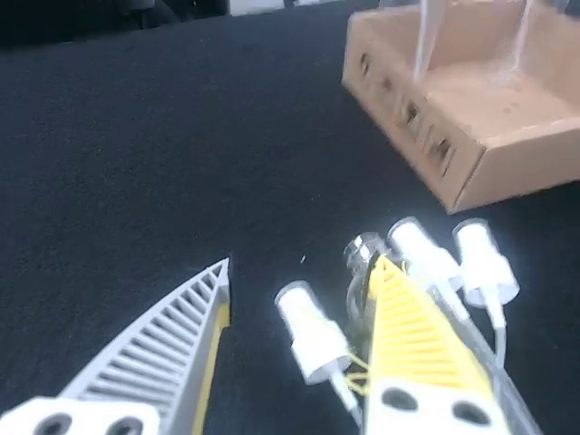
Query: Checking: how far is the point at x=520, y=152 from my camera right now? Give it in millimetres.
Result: 212
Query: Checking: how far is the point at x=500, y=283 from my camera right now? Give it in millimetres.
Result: 194
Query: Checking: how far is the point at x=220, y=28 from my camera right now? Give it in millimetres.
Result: 395
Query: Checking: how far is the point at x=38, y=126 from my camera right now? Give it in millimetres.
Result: 303
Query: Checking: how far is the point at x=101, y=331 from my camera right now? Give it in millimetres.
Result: 198
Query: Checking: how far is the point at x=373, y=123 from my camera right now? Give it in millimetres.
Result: 298
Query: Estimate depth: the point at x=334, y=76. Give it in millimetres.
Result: 339
